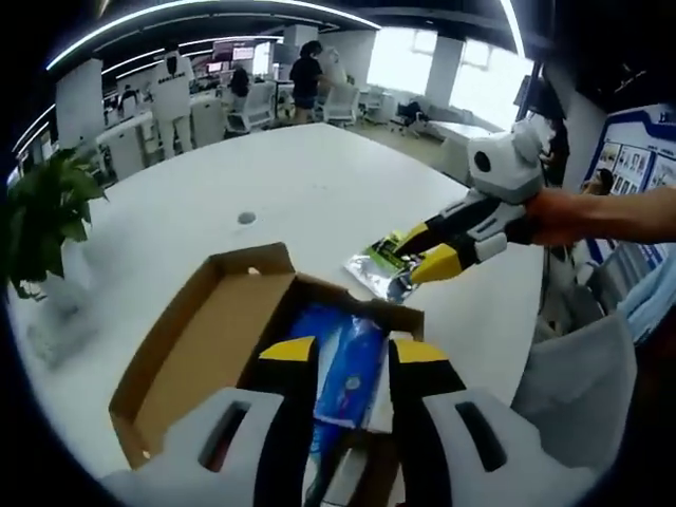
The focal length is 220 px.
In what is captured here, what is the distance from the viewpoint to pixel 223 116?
2.22 metres

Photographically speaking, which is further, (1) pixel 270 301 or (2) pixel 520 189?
(1) pixel 270 301

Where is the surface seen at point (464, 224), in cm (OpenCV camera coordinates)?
(13.7, -2.4, 23.8)

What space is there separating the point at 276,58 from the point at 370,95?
7.290 feet

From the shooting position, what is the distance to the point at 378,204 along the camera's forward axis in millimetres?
547

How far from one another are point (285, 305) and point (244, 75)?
112.91 inches

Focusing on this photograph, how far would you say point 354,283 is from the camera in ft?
1.19

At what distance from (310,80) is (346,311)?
10.069 feet

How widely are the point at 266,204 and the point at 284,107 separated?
3610 millimetres

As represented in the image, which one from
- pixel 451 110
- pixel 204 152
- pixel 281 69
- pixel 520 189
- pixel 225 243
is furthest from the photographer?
pixel 451 110

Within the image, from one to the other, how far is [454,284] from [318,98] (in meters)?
3.12

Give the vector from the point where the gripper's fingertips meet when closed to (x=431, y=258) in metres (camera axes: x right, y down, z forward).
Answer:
(0.072, -0.039, 0.053)

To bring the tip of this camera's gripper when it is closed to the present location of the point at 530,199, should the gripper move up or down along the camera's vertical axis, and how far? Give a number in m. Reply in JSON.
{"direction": "up", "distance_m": 0.094}

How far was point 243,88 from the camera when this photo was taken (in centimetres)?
196.4

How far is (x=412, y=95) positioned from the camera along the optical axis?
4.08 metres

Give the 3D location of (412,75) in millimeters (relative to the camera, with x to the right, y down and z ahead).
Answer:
(1486, -3878, 3904)

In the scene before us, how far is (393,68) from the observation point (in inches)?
158.69

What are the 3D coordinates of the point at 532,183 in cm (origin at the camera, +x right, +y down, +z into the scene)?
(17.1, -5.7, 14.9)

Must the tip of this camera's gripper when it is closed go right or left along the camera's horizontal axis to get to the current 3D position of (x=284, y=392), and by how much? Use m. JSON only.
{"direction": "left", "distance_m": 0.019}

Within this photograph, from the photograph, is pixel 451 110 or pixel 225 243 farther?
pixel 451 110

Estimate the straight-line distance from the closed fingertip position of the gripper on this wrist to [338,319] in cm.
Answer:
13.5

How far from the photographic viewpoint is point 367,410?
0.18 metres

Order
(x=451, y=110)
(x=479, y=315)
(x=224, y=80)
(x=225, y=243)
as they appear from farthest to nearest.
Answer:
(x=451, y=110) > (x=224, y=80) > (x=225, y=243) > (x=479, y=315)

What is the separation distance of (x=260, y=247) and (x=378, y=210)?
1.091 ft

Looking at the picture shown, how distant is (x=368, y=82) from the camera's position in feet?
14.83

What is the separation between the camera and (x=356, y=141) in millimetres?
910

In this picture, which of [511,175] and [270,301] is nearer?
[511,175]
